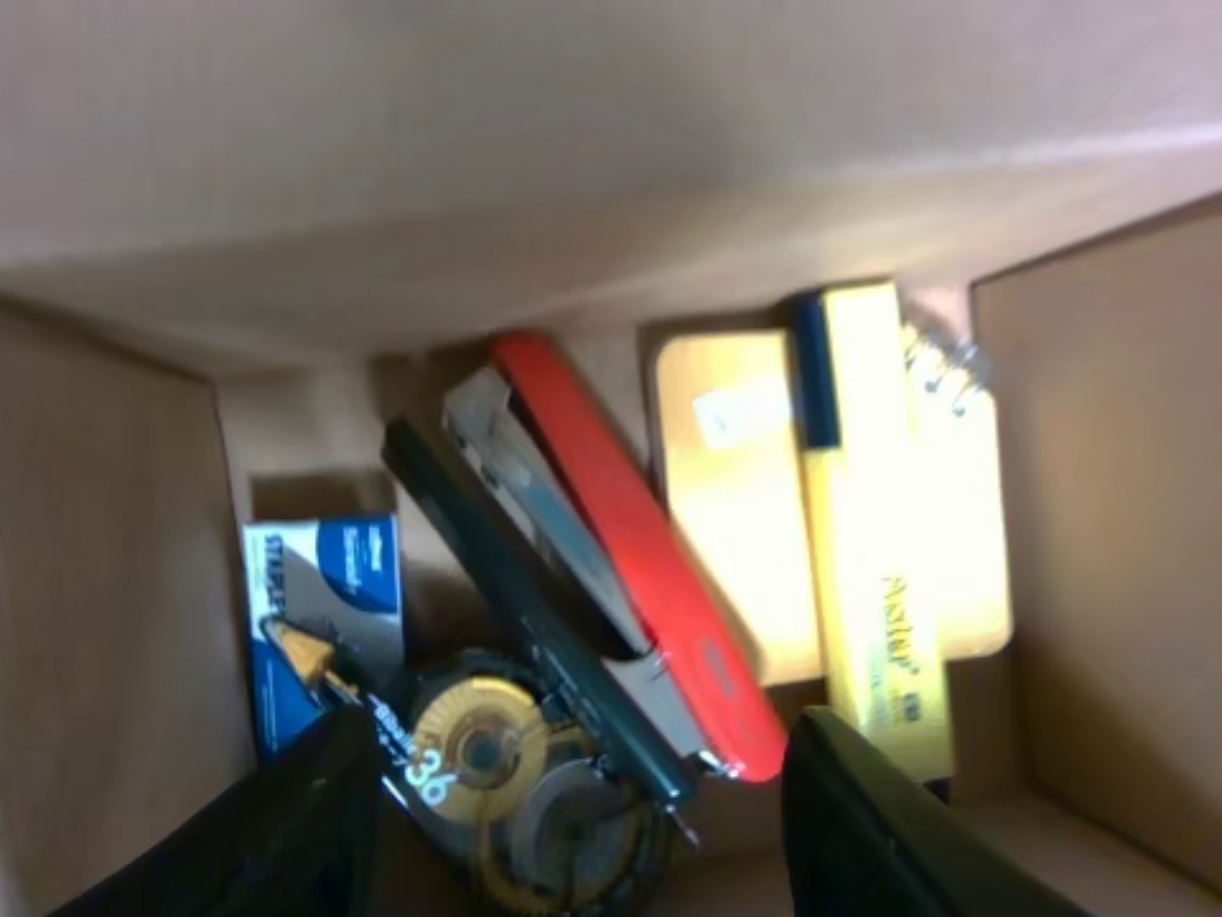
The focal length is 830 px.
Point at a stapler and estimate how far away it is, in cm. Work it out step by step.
Pixel: (566, 487)
Opposite edges: (489, 368), (760, 781)
Size in the image = √((760 - 489)² + (781 - 368)²) = 494 px
Actual size ≈ 9.6 cm
Distance from the camera = focal length × actual size / size in the image = 830 × 9.6 / 494 = 16.1 cm
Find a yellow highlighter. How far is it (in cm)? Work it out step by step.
Pixel: (861, 497)
Opposite edges: (811, 543), (915, 531)
Size in the image = √((915 - 811)² + (543 - 531)²) = 105 px
Actual size ≈ 2.2 cm
Distance from the camera = focal length × actual size / size in the image = 830 × 2.2 / 105 = 17.4 cm
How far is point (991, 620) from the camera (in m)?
0.190
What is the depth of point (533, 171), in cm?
9.0
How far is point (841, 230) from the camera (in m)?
0.125
